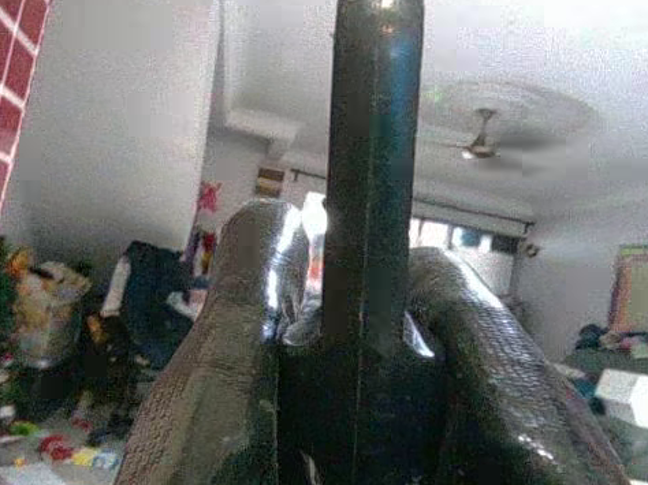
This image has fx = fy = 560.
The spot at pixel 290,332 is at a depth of 7.0cm.
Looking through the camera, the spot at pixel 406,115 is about 6.5cm away.
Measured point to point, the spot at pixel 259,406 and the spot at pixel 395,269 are 2.1cm apart.
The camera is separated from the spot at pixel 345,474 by 6.6cm.
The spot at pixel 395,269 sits 6.3cm from the camera.
